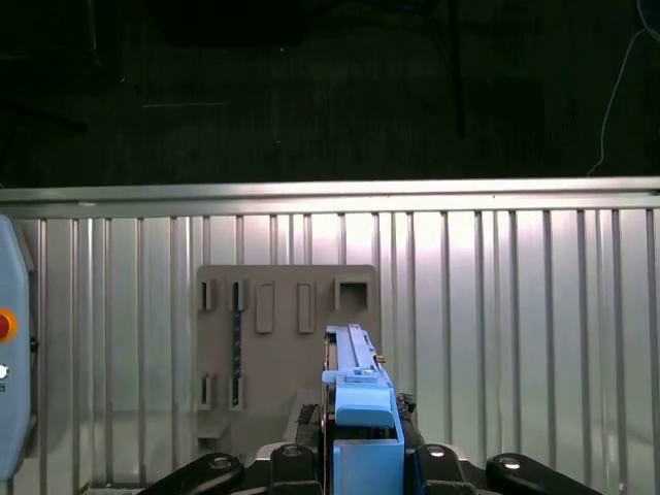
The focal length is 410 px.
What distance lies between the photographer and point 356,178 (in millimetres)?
1293

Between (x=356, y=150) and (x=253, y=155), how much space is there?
1.073 feet

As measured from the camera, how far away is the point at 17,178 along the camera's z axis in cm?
130.7

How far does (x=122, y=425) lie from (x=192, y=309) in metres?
0.160

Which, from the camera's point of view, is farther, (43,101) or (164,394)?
(43,101)

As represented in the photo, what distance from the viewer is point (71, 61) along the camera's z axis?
1.305m

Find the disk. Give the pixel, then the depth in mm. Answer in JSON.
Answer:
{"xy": [355, 386], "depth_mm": 136}

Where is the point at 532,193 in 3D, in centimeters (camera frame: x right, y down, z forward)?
(23.8, -7.0, 47.4)

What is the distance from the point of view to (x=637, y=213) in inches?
18.52

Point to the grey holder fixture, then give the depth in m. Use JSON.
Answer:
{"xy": [278, 339], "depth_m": 0.466}

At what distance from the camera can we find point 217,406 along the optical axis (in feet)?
1.517

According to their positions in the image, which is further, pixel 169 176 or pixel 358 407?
pixel 169 176

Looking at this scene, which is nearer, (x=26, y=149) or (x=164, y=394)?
(x=164, y=394)

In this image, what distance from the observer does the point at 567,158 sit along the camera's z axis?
1298 mm

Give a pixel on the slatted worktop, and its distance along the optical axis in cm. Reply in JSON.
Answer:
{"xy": [515, 339], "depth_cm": 47.0}

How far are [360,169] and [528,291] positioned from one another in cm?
88.7

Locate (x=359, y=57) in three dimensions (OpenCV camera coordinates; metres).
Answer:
(0.098, -0.625, 1.298)

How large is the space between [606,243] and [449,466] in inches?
18.64

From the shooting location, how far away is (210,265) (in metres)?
0.471

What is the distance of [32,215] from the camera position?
483 millimetres
